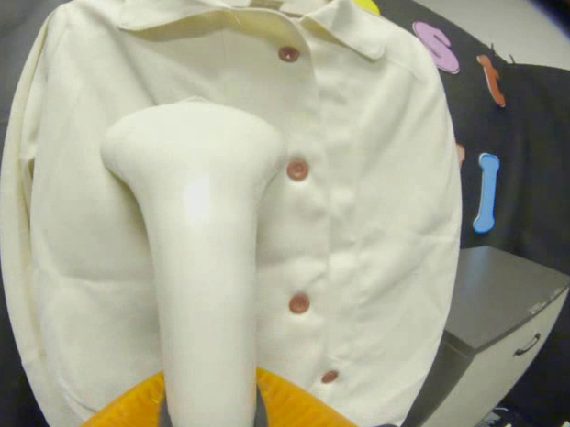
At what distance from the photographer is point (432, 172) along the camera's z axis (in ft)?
0.784

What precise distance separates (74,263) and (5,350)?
258 mm

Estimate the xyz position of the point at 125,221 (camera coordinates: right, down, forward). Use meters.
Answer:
(-0.096, 0.004, 0.164)

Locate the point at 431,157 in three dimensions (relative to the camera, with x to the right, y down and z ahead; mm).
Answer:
(131, -59, 239)

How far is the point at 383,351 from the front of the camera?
22.7 cm

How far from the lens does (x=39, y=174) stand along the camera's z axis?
15.5cm

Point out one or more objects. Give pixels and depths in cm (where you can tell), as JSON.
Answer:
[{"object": "cream button-up shirt", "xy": [356, 209], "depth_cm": 21.6}, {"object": "cream garment steamer", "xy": [200, 272]}, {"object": "grey cabinet", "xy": [494, 329]}]

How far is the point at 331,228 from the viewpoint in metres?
0.209

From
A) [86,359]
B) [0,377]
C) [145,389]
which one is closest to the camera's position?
[145,389]

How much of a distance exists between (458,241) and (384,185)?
4.38 inches

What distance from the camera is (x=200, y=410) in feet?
0.253

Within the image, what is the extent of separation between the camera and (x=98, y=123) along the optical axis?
16.0cm

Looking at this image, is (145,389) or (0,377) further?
(0,377)

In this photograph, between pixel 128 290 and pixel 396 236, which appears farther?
pixel 396 236

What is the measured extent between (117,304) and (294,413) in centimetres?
13.7

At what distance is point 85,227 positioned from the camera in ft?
0.513

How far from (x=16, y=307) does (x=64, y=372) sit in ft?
0.243

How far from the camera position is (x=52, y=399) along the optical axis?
156 mm
